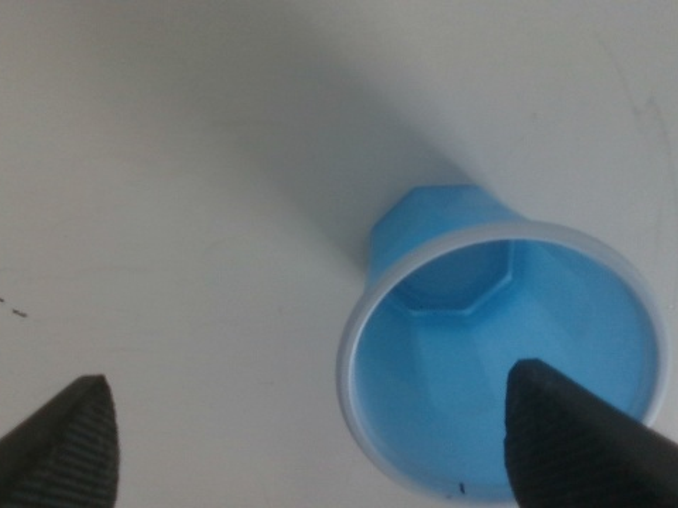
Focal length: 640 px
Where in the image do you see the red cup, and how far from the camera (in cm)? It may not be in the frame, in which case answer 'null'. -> null
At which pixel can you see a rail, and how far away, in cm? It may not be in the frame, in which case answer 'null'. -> null
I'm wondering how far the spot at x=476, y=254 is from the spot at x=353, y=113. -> ~6.1cm
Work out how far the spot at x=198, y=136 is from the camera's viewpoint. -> ~19.9cm
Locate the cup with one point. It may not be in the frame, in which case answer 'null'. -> x=451, y=352
